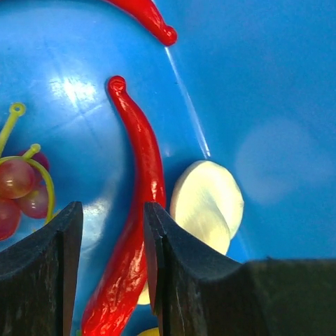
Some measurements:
Give the distance from the end effector fingertips to the red chili at pixel x=140, y=160. Give it in cm. A rough figure will do. Say it as you would aloud. Four centimetres
